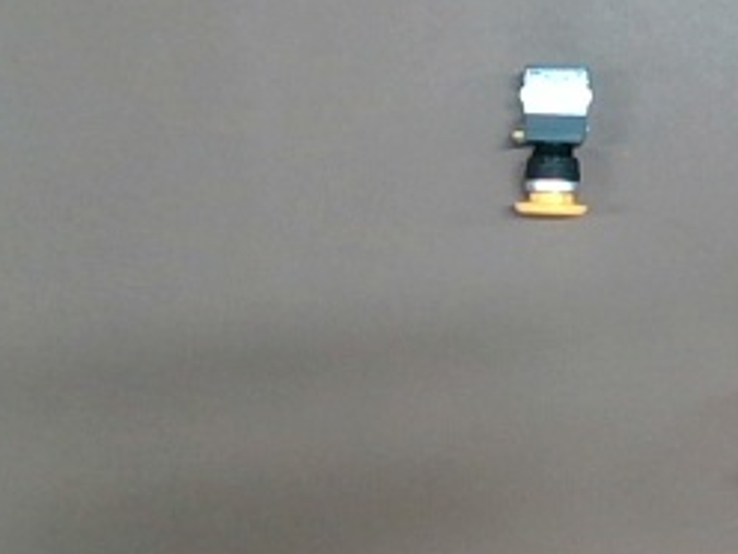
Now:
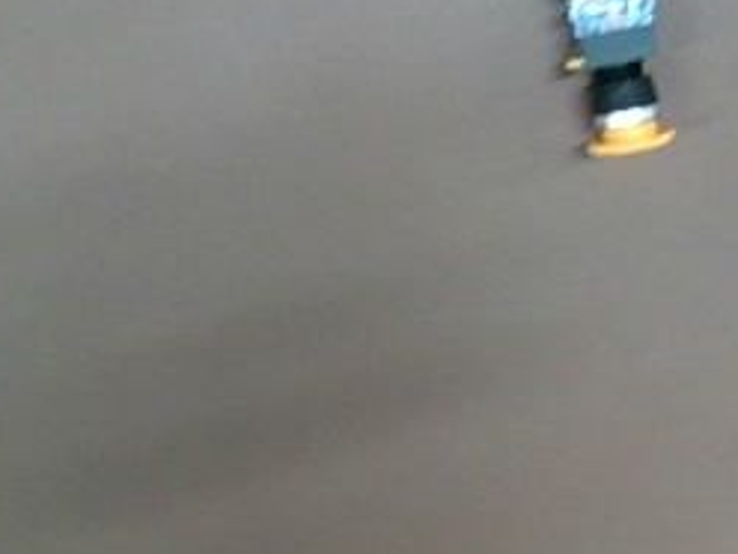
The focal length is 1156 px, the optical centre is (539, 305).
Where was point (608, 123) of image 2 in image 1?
[535, 186]
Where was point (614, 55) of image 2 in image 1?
[551, 134]
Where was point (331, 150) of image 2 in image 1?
[314, 163]
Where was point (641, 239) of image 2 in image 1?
[547, 295]
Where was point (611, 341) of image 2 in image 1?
[506, 375]
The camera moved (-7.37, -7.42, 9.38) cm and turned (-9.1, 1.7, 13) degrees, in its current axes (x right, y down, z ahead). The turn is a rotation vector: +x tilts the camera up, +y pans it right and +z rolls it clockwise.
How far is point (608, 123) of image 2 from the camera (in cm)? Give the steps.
Same point in image 1: (535, 186)
Lens distortion: small
With the camera's turn undone = (535, 186) rotated by (9.1, -1.7, -13) degrees = (452, 5)
Parallax in x = 452 − 608 = -156 px
Pixels from centre = 452 − 539 = -87 px
Depth = (focal length × move right − pixels from centre × move ahead) / parallax = (1156 × (-7.37) − (-87) × 9.38) / (-156) = (-8519.72 − (-816.06)) / (-156) = -7703.66 / (-156) = 49.4 cm
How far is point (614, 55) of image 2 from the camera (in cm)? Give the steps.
Same point in image 1: (551, 134)
Lens distortion: small
With the camera's turn undone = (551, 134) rotated by (9.1, -1.7, -13) degrees = (455, -53)
Parallax in x = 455 − 614 = -159 px
Pixels from centre = 455 − 539 = -84 px
Depth = (focal length × move right − pixels from centre × move ahead) / parallax = (1156 × (-7.37) − (-84) × 9.38) / (-159) = (-8519.72 − (-787.92)) / (-159) = -7731.8 / (-159) = 48.6 cm
